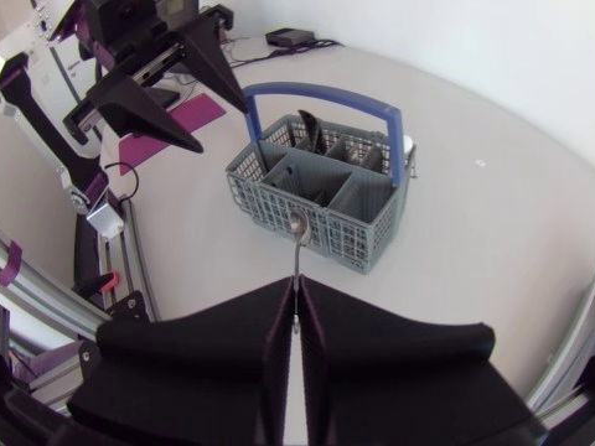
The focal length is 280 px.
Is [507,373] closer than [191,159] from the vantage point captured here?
Yes

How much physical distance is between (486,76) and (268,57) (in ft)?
2.639

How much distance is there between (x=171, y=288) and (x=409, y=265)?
0.363m

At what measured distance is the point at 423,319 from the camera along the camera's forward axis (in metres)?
0.315

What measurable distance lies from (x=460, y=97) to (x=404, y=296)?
57.5cm

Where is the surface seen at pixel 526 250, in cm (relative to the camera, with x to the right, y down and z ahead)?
(35.0, 4.8, 32.6)

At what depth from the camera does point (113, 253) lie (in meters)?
0.435

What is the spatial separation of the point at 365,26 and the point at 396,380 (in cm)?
105.9

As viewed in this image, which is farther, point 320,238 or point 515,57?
point 515,57

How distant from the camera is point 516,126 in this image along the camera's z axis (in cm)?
49.4

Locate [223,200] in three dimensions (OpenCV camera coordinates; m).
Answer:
(-0.138, -0.042, 0.514)

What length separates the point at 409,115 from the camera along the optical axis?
1.889 feet

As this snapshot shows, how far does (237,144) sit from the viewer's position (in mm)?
621

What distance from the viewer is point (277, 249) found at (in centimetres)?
42.4

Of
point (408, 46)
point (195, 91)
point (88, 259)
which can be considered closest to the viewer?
point (408, 46)

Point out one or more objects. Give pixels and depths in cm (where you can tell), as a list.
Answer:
- basket [325, 186]: 38.9 cm
- spoon [301, 239]

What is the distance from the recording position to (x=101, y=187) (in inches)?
16.39

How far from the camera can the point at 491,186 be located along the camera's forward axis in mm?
413
